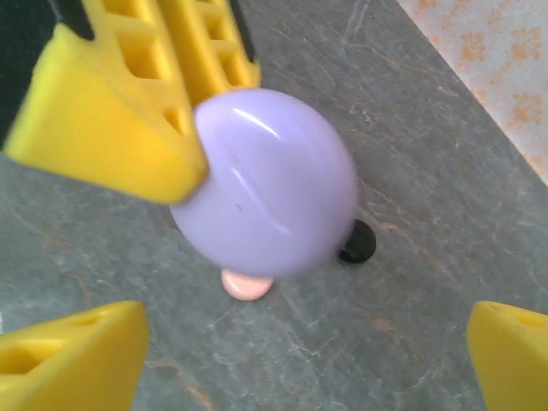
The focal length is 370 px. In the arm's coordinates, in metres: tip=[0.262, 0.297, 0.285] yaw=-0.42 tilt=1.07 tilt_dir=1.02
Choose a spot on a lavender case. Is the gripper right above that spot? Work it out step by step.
Lavender case: at (268, 184)
Going straight down, the gripper lands at: (237, 398)
Error right in the image ≈ -0.015 m (measured parallel to the ground, though from here the point appears right of the landing spot)
Error up in the image ≈ 0.024 m
Image right, in the arm's axes = (cos(yaw), sin(yaw)) = (cos(-0.42), sin(-0.42)) = (0.913, -0.408)
Image up, in the arm's axes = (-sin(yaw), cos(yaw)) = (0.408, 0.913)
Move = error right * image right + error up * image up = -0.015 * (0.913, -0.408) + 0.024 * (0.408, 0.913) = (-0.004, 0.028) m
Goal = tip + move = (0.262, 0.297) + (-0.004, 0.028) = (0.258, 0.325) m
Length of the move = sqrt((-0.004)^2 + 0.028^2) = 0.028 m
Lined up (within 0.02 m)? 0.028 >= 0.02, so no
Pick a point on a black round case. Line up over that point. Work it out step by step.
Black round case: at (358, 243)
Going straight down, the gripper lands at: (237, 398)
Error right in the image ≈ 0.111 m
Error up in the image ≈ 0.142 m
Image right, in the arm's axes = (cos(yaw), sin(yaw)) = (cos(-0.42), sin(-0.42)) = (0.913, -0.408)
Image up, in the arm's axes = (-sin(yaw), cos(yaw)) = (0.408, 0.913)
Move = error right * image right + error up * image up = 0.111 * (0.913, -0.408) + 0.142 * (0.408, 0.913) = (0.159, 0.084) m
Goal = tip + move = (0.262, 0.297) + (0.159, 0.084) = (0.421, 0.381) m
Length of the move = sqrt(0.159^2 + 0.084^2) = 0.180 m
Lined up already (within 0.02 m)? 0.180 >= 0.02, so no
